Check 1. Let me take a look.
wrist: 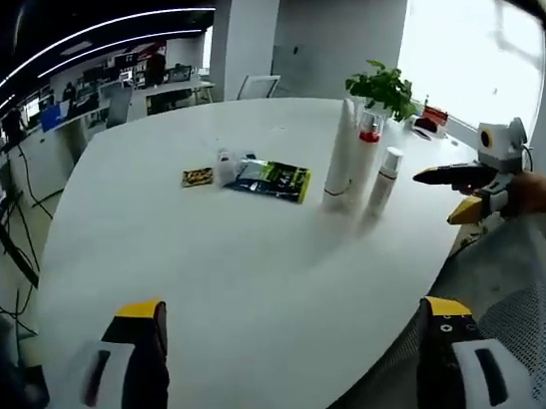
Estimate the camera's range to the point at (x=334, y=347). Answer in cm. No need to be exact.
17
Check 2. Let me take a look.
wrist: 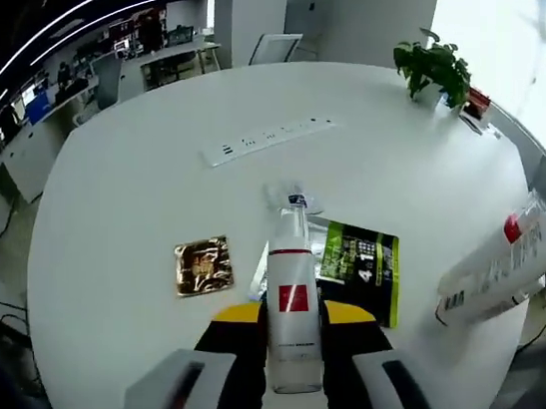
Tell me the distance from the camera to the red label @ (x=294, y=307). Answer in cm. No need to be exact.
10
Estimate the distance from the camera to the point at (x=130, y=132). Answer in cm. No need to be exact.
42
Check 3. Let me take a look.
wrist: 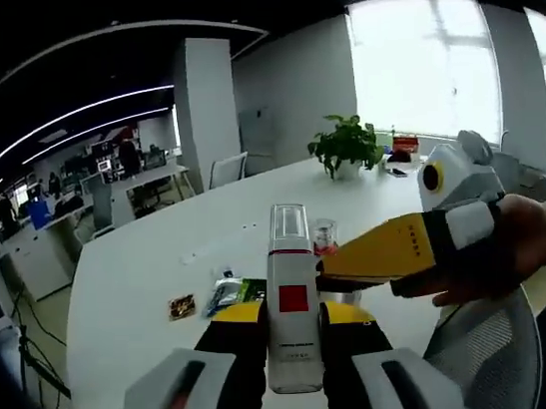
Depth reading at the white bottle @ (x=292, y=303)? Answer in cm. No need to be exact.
10
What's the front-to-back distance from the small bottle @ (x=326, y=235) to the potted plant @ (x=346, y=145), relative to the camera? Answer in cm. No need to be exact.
63
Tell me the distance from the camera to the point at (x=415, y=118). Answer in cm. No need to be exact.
180
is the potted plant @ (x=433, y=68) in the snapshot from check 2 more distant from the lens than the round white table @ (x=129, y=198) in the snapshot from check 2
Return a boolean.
true
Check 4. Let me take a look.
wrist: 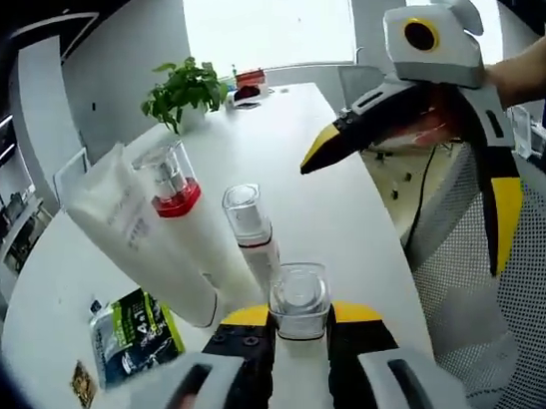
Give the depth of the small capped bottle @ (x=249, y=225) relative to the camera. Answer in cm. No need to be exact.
15
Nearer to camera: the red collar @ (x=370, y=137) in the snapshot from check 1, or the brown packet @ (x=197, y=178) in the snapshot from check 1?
red collar
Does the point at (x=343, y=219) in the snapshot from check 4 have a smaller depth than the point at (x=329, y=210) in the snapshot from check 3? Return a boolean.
true
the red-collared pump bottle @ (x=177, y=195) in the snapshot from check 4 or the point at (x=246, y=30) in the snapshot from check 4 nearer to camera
red-collared pump bottle @ (x=177, y=195) in the snapshot from check 4
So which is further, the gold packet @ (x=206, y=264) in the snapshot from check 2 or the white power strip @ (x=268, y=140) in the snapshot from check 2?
white power strip
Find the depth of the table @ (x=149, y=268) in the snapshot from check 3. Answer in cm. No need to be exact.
55
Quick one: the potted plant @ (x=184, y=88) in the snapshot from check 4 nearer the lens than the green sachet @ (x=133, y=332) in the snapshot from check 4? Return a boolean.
false
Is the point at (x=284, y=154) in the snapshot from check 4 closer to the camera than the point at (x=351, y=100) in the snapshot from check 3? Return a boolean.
true
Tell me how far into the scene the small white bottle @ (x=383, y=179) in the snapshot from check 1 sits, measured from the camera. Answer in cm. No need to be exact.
29
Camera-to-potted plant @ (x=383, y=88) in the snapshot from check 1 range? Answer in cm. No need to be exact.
80
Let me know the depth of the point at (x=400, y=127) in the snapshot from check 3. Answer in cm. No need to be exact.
198
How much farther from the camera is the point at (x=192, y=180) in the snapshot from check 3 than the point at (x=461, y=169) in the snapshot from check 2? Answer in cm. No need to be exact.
275
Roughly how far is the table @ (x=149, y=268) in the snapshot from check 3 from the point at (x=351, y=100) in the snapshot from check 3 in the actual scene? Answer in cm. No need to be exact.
263
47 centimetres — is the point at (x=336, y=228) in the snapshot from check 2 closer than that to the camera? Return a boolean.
true
